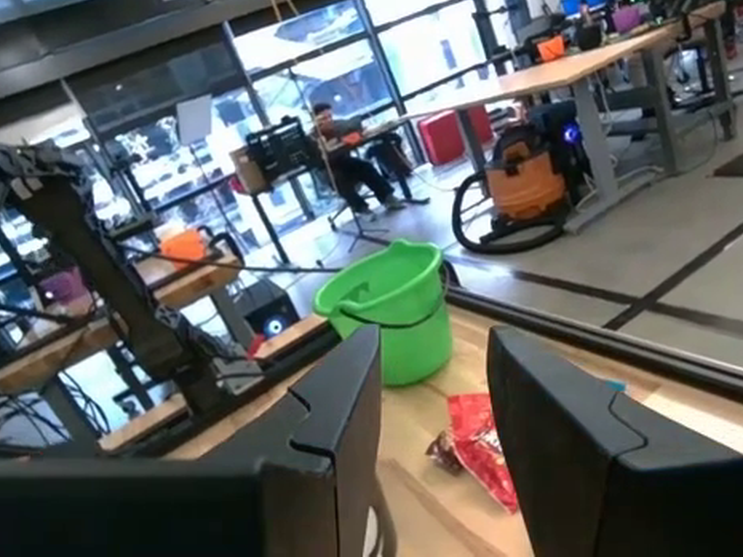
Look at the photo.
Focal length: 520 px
the red candy bag @ (x=473, y=430) position wrt fingertips = right: 5.8 cm, down: 25.5 cm, forward: 30.1 cm
